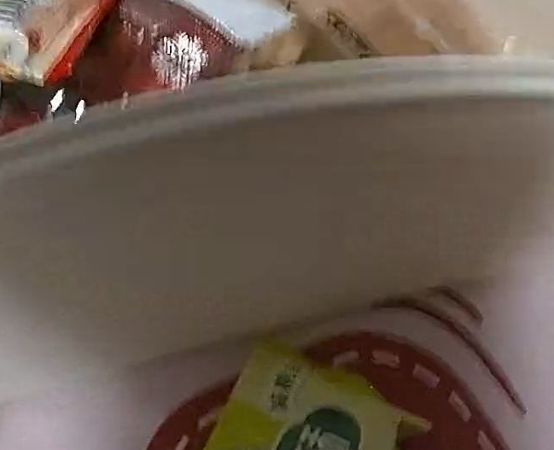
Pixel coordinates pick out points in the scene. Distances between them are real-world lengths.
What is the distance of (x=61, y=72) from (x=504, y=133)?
0.326 ft

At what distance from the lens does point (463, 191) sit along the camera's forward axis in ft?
0.329

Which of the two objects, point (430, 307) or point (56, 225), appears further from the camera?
point (430, 307)

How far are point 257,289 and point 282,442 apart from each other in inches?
1.36

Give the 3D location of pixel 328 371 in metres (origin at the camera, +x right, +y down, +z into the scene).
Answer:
(0.013, 0.037, 0.131)

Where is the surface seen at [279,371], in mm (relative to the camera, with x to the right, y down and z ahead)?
(1, 34, 118)

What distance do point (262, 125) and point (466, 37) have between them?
0.107 m

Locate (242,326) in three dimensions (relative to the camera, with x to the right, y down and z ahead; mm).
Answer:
(-9, 25, 129)

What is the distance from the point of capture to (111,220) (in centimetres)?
7.6

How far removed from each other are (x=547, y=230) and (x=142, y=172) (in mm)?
113

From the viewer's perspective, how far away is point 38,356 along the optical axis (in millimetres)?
106

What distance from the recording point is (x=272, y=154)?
0.075 metres

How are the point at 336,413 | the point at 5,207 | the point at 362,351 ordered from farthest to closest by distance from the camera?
the point at 362,351, the point at 336,413, the point at 5,207

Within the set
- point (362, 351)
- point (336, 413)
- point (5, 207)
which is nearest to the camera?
point (5, 207)

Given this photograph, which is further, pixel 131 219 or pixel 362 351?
pixel 362 351

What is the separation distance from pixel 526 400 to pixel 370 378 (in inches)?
1.84

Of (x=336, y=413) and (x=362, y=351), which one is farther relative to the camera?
(x=362, y=351)

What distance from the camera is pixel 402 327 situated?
14.2cm

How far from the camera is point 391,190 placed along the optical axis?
9.4 cm

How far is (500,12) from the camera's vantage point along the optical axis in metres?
0.176

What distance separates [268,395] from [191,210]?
54 mm

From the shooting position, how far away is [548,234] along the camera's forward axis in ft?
0.448

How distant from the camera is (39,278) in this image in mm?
81
